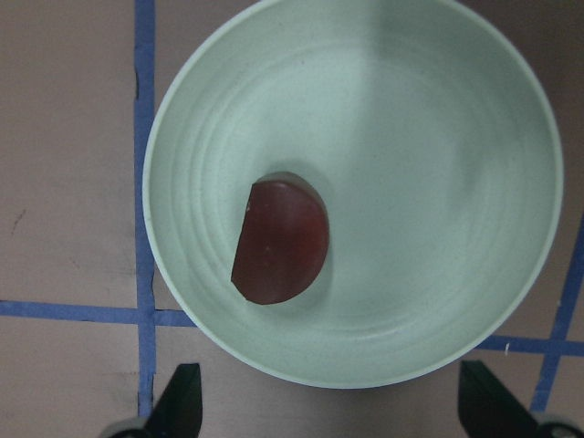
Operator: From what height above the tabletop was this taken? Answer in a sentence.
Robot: The camera is at 0.220 m.
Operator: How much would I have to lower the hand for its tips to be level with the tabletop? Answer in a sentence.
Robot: The drop is 0.080 m.
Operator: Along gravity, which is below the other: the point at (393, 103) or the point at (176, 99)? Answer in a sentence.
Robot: It's the point at (393, 103).
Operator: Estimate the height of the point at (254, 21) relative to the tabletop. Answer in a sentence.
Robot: It's 0.022 m up.
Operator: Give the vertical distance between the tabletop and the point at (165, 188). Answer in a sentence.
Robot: It's 0.018 m up.
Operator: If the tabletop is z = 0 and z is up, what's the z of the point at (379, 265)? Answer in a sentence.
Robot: It's 0.000 m up.
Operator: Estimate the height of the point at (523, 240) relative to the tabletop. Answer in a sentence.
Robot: Its height is 0.017 m.
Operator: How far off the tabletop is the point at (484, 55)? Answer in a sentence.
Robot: Its height is 0.018 m.
